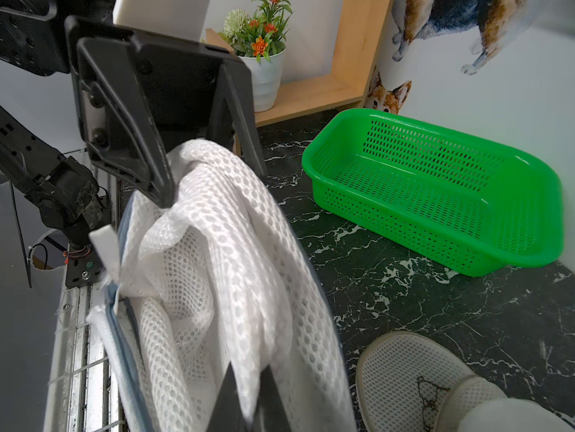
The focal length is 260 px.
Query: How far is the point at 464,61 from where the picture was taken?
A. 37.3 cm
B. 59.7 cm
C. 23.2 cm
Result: B
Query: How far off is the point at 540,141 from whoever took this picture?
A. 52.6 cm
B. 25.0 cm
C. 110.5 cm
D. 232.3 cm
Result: A
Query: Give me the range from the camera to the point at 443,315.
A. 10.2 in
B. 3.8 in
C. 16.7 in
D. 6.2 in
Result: C
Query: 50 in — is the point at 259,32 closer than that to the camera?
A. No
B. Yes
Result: B
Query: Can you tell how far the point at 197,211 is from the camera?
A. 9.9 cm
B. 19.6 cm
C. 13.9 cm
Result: A
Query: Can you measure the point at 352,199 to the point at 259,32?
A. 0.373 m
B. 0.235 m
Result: A
